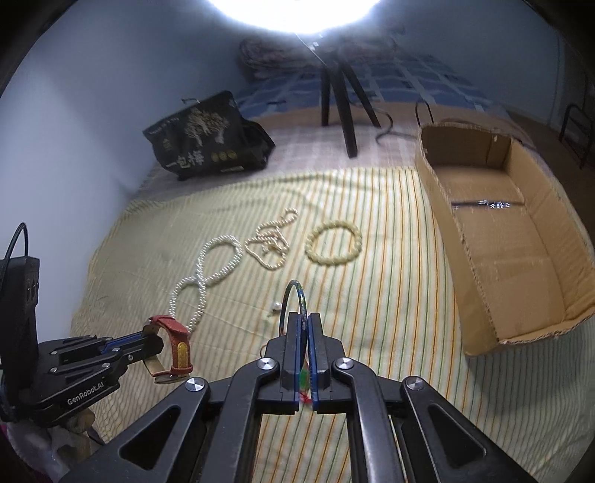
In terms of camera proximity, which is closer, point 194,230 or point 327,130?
point 194,230

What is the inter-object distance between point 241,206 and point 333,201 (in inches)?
5.17

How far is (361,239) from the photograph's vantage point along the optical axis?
0.779ft

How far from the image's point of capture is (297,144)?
14.82 inches

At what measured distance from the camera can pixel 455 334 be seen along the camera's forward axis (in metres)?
0.16

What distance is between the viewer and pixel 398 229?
0.23 m

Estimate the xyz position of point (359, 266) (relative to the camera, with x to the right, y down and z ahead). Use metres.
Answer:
(0.060, 0.008, 0.221)

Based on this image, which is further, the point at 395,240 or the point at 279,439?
the point at 395,240

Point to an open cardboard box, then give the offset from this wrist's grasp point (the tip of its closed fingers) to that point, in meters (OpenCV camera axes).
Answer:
(483, 223), offset (0.210, -0.077, 0.068)

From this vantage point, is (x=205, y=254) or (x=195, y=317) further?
(x=205, y=254)

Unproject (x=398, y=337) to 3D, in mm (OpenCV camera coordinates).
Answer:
(86, 69, 177)

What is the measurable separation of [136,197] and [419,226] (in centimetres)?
62.0

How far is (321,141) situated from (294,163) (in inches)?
2.87

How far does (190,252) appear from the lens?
0.980 feet

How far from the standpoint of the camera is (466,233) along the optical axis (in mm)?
198

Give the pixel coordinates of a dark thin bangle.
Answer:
(294, 297)

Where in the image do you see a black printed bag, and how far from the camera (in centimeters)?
[208, 141], 33.1 centimeters

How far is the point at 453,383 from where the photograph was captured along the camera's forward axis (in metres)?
0.14

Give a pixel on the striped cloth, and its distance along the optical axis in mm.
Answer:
(372, 297), 201 mm

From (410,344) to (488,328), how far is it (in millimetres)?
76

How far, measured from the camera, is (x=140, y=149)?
0.48 meters
